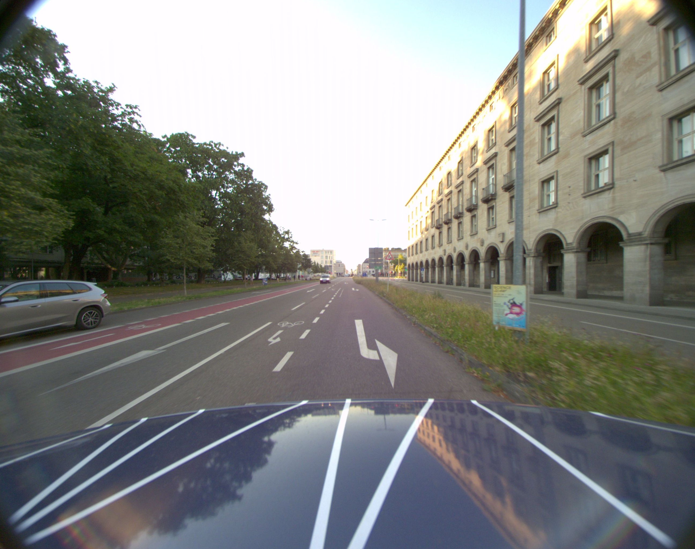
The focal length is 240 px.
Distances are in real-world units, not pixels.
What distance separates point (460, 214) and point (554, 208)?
14496 mm

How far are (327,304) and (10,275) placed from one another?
66.0 meters

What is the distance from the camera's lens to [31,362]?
16.7ft

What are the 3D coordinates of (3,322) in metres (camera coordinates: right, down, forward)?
(-8.26, 1.08, 5.84)

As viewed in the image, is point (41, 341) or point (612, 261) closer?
point (41, 341)

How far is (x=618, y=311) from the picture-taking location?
38.5 ft

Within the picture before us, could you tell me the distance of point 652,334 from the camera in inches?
281

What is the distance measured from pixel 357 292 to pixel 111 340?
55.4ft

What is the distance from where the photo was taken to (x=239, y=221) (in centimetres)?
2913

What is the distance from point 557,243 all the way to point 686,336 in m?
17.3

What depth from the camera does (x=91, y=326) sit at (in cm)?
778

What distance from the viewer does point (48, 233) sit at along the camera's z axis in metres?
8.48

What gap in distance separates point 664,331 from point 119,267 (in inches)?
2297

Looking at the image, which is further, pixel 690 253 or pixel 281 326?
pixel 690 253

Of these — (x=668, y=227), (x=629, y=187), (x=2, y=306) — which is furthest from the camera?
(x=668, y=227)

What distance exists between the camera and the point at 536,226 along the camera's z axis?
19.2 metres

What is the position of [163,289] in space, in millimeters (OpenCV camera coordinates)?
(-17690, 1198, 23340)

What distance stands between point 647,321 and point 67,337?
20042 mm

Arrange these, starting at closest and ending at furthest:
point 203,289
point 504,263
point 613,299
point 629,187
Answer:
point 629,187 → point 613,299 → point 504,263 → point 203,289

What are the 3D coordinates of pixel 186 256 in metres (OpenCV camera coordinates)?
(-11.86, -1.49, 17.84)

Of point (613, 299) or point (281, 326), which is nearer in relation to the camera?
point (281, 326)

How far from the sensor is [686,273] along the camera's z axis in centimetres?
1313

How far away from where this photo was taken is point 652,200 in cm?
1180
